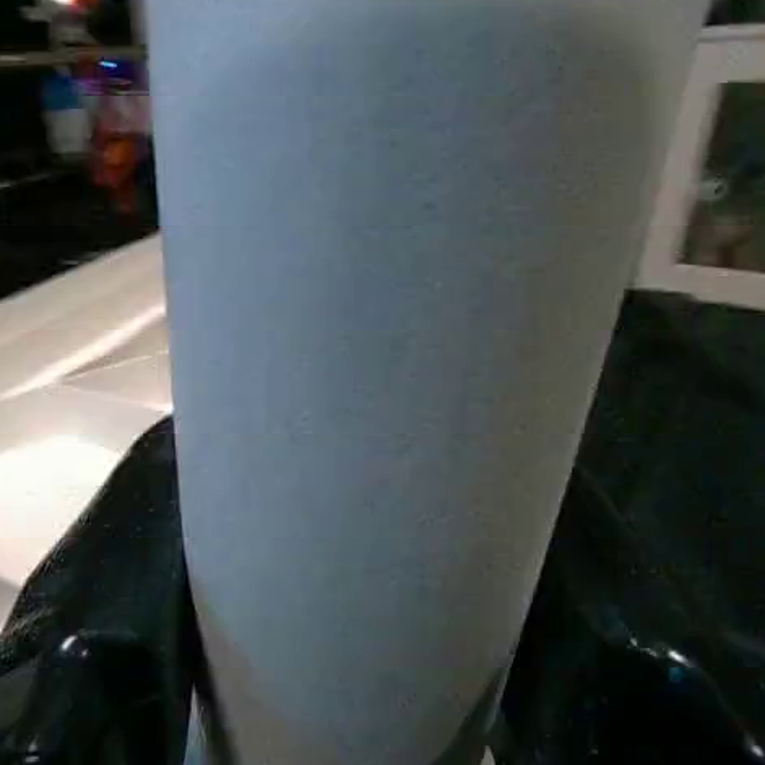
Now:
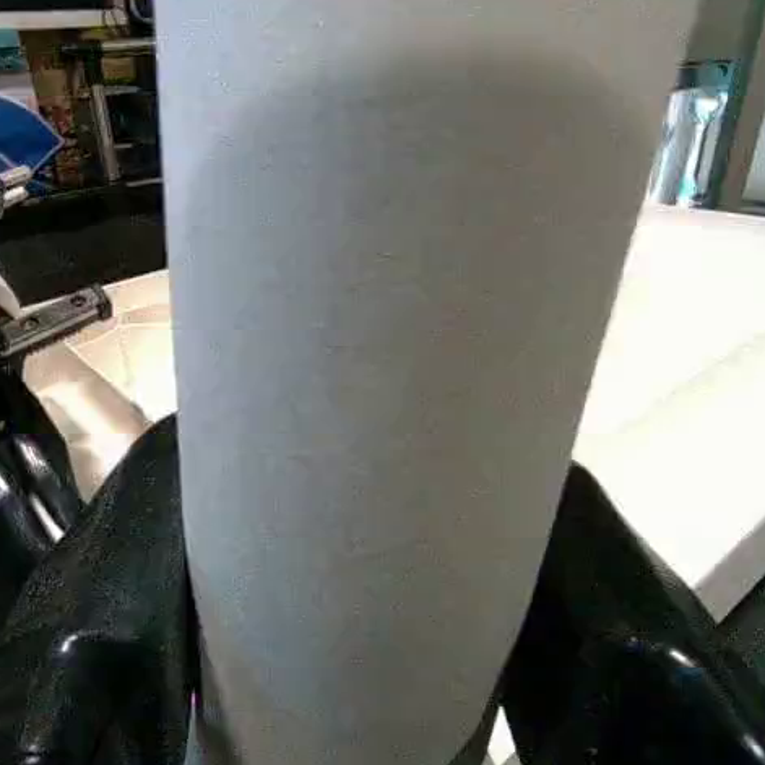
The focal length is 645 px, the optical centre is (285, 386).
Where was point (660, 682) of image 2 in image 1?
on the gripper
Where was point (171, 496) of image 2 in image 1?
on the gripper
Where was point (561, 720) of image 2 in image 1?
on the gripper
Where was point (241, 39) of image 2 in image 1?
out of view
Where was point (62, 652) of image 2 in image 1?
on the gripper
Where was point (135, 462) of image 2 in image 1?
on the gripper
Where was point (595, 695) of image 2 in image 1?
on the gripper
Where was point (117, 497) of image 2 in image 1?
on the gripper
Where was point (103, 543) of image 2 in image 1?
on the gripper
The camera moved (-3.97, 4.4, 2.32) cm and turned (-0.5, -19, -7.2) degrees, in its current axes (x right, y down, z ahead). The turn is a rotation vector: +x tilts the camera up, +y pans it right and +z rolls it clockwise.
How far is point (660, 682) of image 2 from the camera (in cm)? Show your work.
In image 1: it moves with the camera, so can't triangulate
Depth by eye ≈ 5.6 cm
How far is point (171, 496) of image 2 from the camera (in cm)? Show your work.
In image 1: it moves with the camera, so can't triangulate
Depth by eye ≈ 7.2 cm
